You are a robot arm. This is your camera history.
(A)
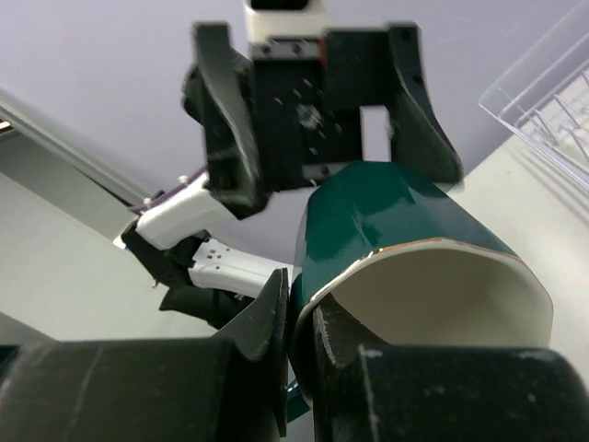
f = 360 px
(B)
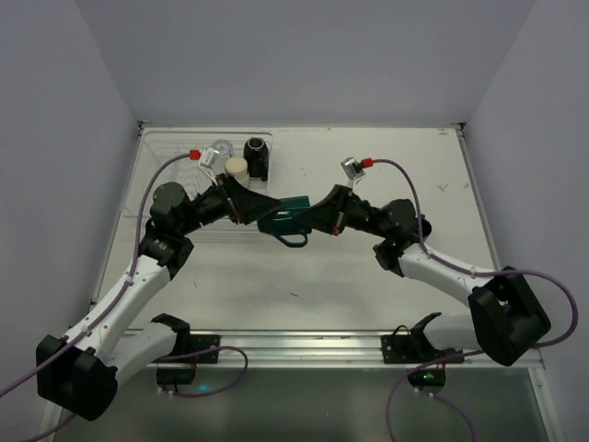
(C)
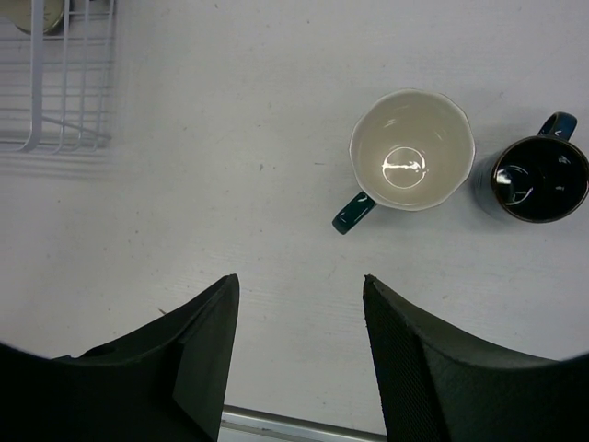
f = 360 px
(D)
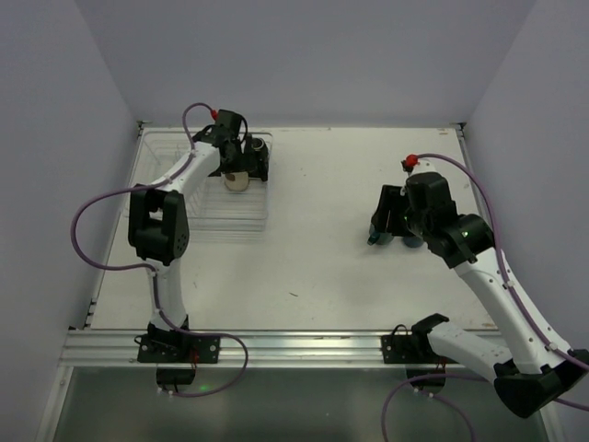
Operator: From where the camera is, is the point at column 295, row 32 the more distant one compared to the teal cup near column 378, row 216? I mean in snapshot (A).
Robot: Yes
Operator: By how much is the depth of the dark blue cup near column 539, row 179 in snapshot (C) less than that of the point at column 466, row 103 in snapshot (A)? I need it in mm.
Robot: 327 millimetres
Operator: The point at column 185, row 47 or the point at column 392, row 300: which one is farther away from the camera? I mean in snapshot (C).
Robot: The point at column 185, row 47
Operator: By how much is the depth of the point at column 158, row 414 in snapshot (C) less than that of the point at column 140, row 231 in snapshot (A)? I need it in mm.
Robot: 419 millimetres
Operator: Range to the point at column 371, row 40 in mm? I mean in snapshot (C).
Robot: 353 millimetres
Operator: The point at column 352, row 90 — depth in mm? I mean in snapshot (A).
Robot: 226 millimetres
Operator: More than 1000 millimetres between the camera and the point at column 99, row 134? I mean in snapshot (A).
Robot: No
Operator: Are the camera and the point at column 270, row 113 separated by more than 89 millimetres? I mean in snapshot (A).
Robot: Yes
